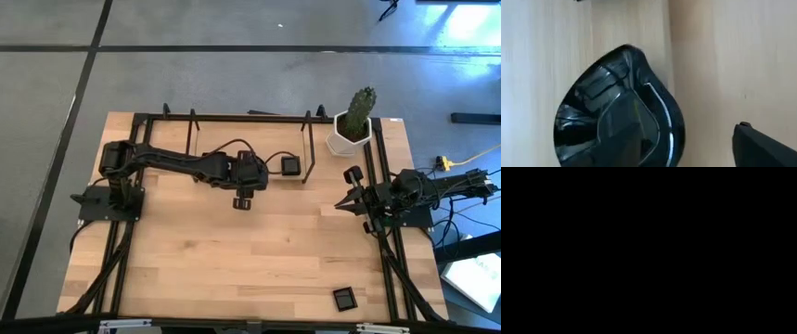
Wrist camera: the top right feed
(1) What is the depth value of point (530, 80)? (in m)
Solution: Maybe 0.279 meters.
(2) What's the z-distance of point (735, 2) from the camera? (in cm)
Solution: Looks like 19.4 centimeters.
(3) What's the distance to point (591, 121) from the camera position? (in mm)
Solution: It's roughly 158 millimeters from the lens.
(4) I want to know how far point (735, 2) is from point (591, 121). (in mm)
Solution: Just about 143 millimeters.
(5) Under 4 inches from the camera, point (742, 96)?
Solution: No
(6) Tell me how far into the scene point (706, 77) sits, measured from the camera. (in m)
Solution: It's about 0.201 meters away.
